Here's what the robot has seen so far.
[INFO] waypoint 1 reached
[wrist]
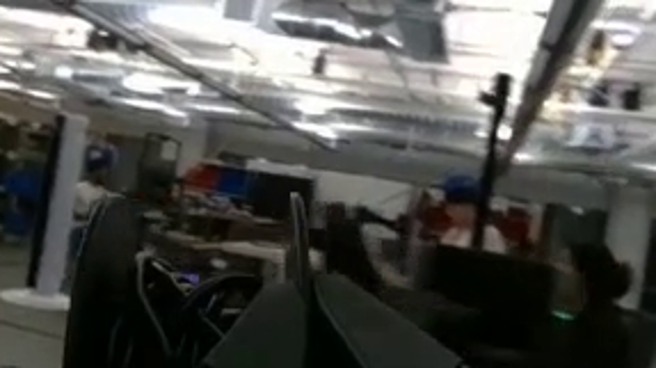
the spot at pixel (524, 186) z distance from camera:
6.12 meters
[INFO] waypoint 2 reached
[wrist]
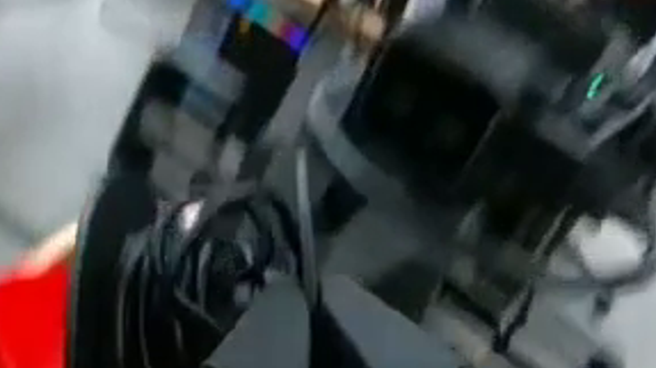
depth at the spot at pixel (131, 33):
3.11 meters
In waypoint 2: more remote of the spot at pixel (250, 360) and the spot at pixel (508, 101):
the spot at pixel (508, 101)
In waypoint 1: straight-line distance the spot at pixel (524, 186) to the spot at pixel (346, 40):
1.85 meters
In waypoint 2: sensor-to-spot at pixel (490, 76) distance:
0.24 meters
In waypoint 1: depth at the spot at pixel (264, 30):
5.70 meters
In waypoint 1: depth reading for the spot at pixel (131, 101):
6.08 meters
